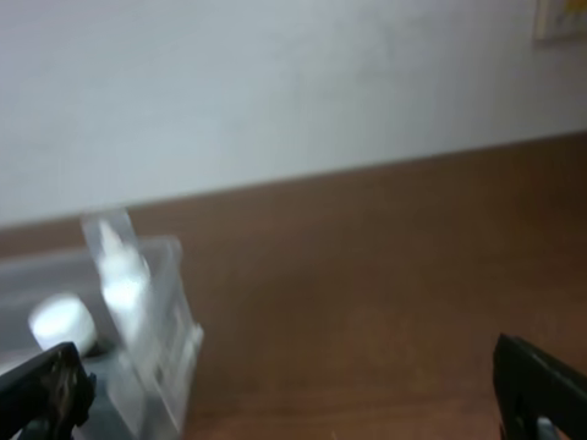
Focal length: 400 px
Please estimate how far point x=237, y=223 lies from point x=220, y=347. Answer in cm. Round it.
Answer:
22
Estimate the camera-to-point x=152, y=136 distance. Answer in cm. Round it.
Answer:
59
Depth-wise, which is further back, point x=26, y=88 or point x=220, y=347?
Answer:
point x=26, y=88
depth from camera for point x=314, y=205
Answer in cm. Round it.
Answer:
53
